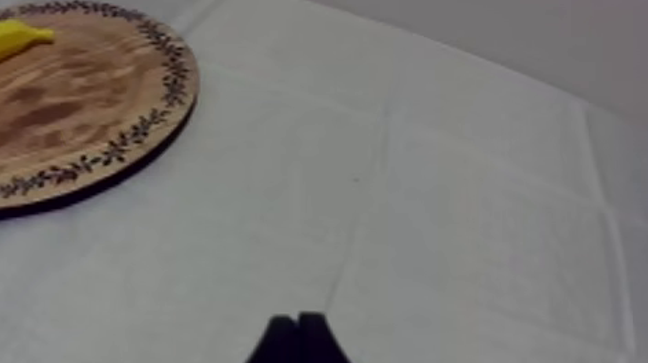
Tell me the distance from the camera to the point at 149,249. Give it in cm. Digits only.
31.1
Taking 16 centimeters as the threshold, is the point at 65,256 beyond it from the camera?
Yes.
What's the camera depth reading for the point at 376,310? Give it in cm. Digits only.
32.0
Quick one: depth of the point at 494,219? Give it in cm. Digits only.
40.7
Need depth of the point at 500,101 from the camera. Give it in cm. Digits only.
54.8
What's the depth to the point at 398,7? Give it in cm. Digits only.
60.2
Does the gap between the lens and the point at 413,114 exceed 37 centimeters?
Yes.
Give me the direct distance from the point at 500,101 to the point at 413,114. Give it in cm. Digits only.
12.7
